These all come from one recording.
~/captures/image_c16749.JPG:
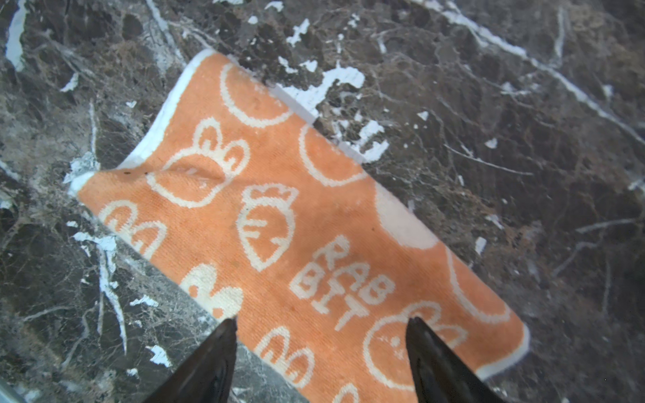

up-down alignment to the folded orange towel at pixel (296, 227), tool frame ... 1 cm up.
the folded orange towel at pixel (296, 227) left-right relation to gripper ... Left.
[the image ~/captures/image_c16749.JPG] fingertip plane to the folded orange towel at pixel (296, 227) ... 6 cm.
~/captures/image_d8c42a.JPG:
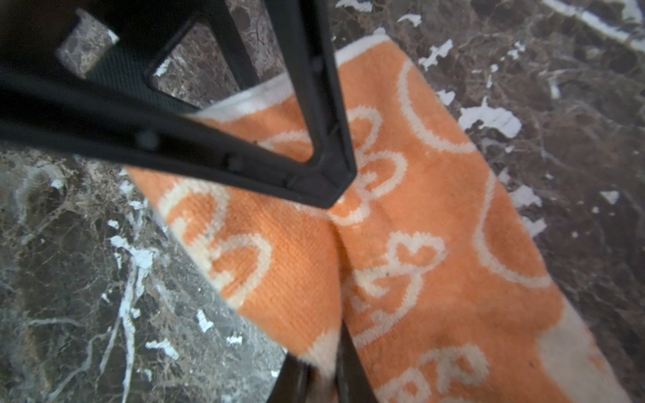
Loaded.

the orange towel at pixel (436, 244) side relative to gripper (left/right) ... Right.
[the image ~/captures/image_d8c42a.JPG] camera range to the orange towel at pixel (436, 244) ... 10 cm.
